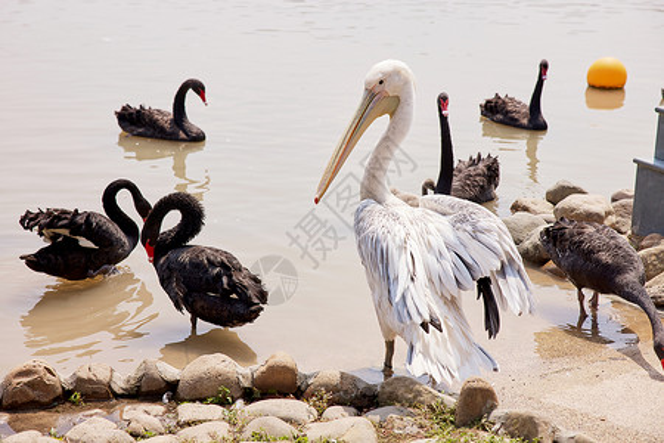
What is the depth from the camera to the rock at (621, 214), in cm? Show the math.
Opposite edges: (626, 198), (622, 234)
Real span across the line of sight ≈ 39.0 cm
Apparent span = √((626 - 622)² + (234 - 198)²) = 36 px
Focal length ≈ 760 px
Distance = focal length · real span / apparent span = 760 · 39.0 / 36 = 823.3 cm
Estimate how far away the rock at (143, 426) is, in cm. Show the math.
Opposite edges: (126, 428), (164, 430)
Real span across the line of sight ≈ 21.1 cm
Apparent span = √((164 - 126)² + (430 - 428)²) = 38 px
Distance = focal length · real span / apparent span = 760 · 21.1 / 38 = 422.0 cm
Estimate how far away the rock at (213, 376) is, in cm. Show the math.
Opposite edges: (177, 384), (242, 384)
Real span across the line of sight ≈ 38.8 cm
Apparent span = 242 - 177 = 65 px
Distance = focal length · real span / apparent span = 760 · 38.8 / 65 = 453.7 cm
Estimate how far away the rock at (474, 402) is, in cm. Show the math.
Opposite edges: (473, 378), (473, 425)
Real span across the line of sight ≈ 25.7 cm
Apparent span = 425 - 378 = 47 px
Distance = focal length · real span / apparent span = 760 · 25.7 / 47 = 415.6 cm
